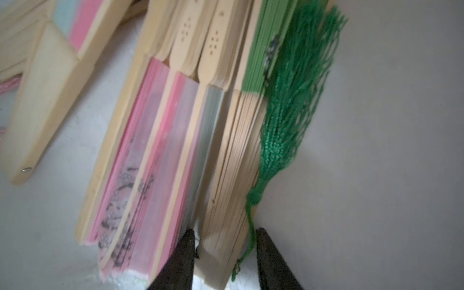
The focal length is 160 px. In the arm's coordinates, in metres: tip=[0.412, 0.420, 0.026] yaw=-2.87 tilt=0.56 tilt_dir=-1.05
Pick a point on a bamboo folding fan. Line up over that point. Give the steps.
Bamboo folding fan: pixel (226, 200)
Going straight down, the gripper lands at: (227, 237)
Error right in the picture ≈ 0.000 m
Error up in the picture ≈ 0.023 m
Picture right, in the arm's axes = (cos(yaw), sin(yaw)) = (cos(-2.87), sin(-2.87)) = (-0.963, -0.268)
Picture up, in the arm's axes = (-sin(yaw), cos(yaw)) = (0.268, -0.963)
Move = error right × picture right + error up × picture up = 0.000 × (-0.963, -0.268) + 0.023 × (0.268, -0.963) = (0.006, -0.022) m
Goal = tip + move = (0.412, 0.420) + (0.006, -0.022) = (0.418, 0.398) m
Length of the move = √(0.006² + (-0.022)²) = 0.023 m
Lined up already (within 0.02 m)? 0.023 ≥ 0.02, so no
